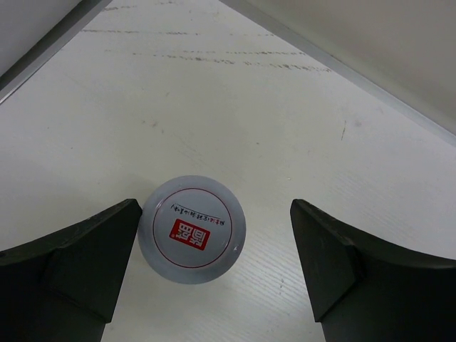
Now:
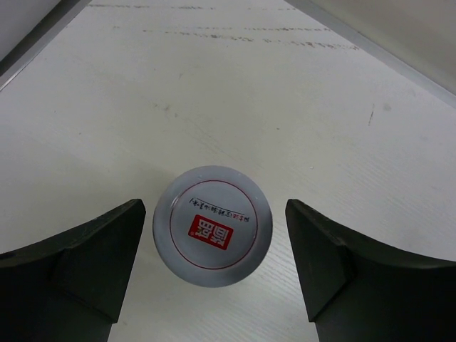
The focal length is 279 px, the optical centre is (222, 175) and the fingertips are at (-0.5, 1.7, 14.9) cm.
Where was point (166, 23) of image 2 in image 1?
[154, 47]
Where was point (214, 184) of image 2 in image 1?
[193, 191]
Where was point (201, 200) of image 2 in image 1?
[181, 206]
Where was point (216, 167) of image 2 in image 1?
[195, 176]
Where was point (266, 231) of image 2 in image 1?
[239, 234]
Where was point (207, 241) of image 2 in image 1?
[186, 243]
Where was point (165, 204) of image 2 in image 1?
[149, 210]
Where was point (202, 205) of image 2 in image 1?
[182, 210]
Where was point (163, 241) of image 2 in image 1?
[146, 243]
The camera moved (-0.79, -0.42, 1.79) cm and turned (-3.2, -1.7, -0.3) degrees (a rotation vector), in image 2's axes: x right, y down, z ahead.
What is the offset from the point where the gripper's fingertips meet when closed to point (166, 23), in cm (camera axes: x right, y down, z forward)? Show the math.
Same point in image 1: (154, 47)
Lens distortion: small
Corrected for the turn = (154, 47) rotated by (3.2, 1.7, 0.3) degrees = (162, 28)
Disparity in y = 28 - 23 = 5 px, too small to triangulate
Estimated depth: about 27.1 cm
Right of the camera = (x - centre x) * depth / focal length = (166 - 222) * 27.1 / 279 = -5.4 cm
Down from the camera = (y - centre y) * depth / focal length = (23 - 175) * 27.1 / 279 = -14.8 cm
Offset = (right, down, depth) - fingertips = (-5.4, -14.8, 27.1) - (-0.5, 1.7, 14.9) = (-4.9, -16.5, 12.2) cm
Between the fingers? no
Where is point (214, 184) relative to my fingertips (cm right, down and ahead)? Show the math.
Same point in image 1: (193, 191)
Lens distortion: small
Corrected for the turn = (193, 191) rotated by (3.2, 1.7, 0.3) degrees = (201, 175)
Disparity in x = 201 - 214 = -13 px
Pixels from centre = 201 - 222 = -21 px
Depth = (focal length * move right - pixels from centre * move ahead) / disparity = (279 * (-0.79) - (-21) * 1.79) / (-13) = (-220.41 - (-37.59)) / (-13) = -182.82 / (-13) = 14.1 cm
Right of the camera = (x - centre x) * depth / focal length = (214 - 222) * 14.1 / 279 = -0.4 cm
Down from the camera = (y - centre y) * depth / focal length = (184 - 175) * 14.1 / 279 = 0.5 cm
Offset = (right, down, depth) - fingertips = (-0.4, 0.5, 14.1) - (-0.5, 1.7, 14.9) = (0.1, -1.2, -0.8) cm
Between the fingers? maybe
